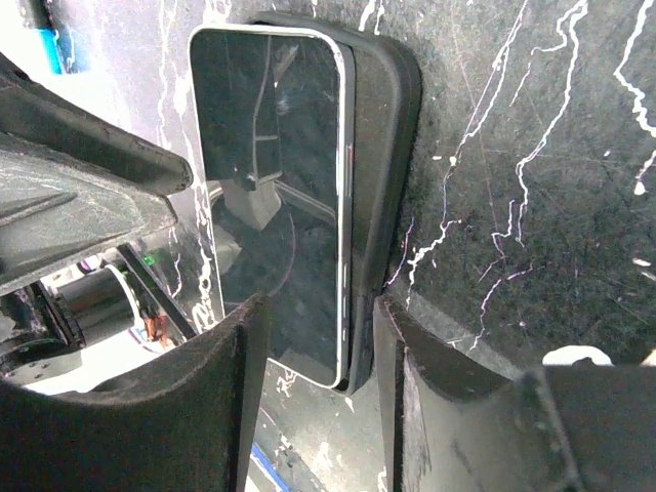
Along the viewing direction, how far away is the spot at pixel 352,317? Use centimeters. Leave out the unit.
17.6
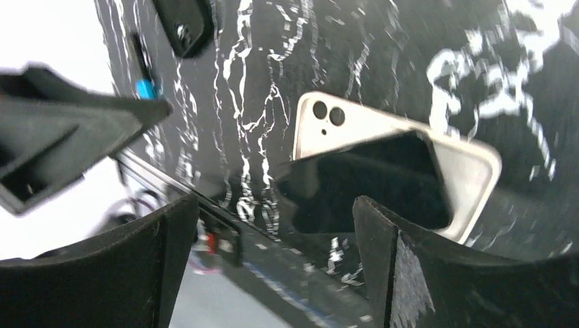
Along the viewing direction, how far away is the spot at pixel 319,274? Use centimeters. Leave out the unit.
31.8
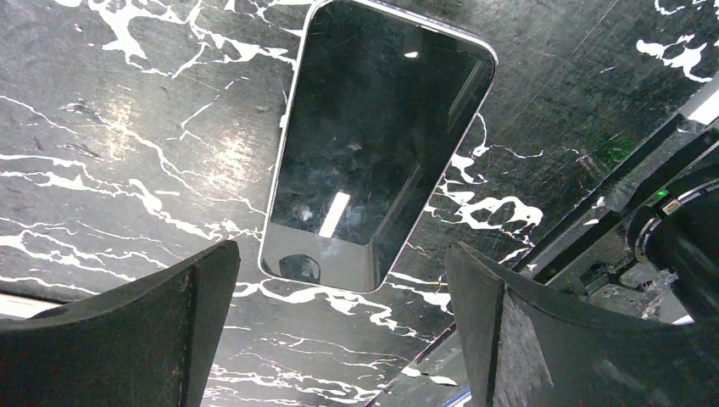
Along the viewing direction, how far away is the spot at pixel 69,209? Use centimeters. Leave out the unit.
18.9
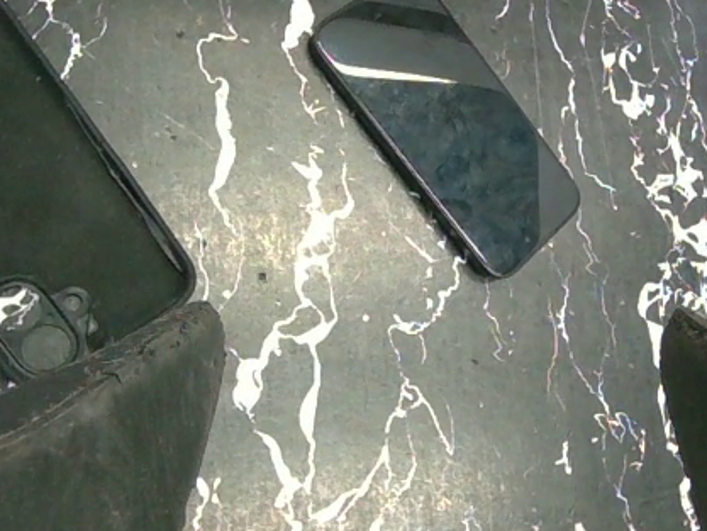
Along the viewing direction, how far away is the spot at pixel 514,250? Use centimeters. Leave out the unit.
35.5
